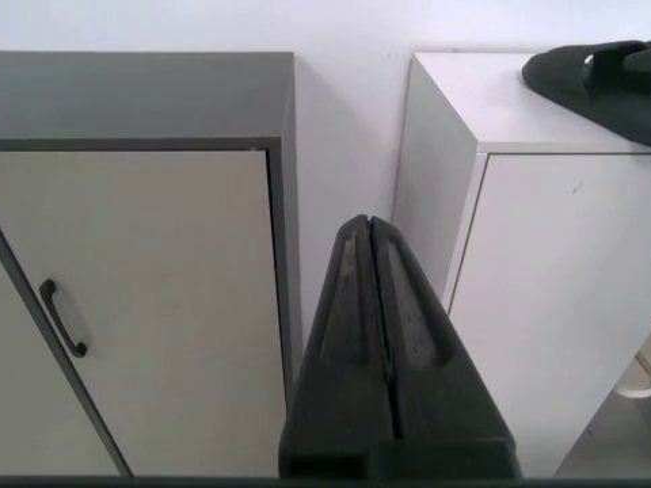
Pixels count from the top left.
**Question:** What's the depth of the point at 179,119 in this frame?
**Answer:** Roughly 37.5 cm from the viewpoint.

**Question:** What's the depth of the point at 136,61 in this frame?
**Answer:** Roughly 52.3 cm from the viewpoint.

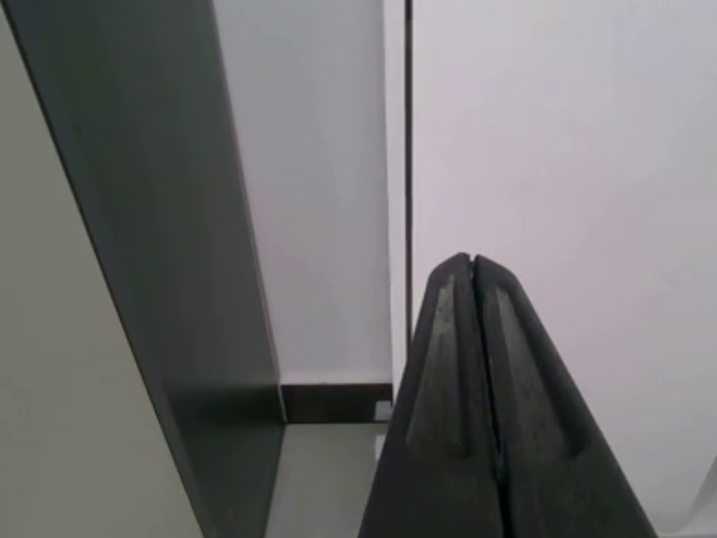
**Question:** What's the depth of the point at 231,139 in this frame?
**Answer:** Roughly 58.7 cm from the viewpoint.

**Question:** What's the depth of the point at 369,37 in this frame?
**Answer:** Roughly 55.2 cm from the viewpoint.

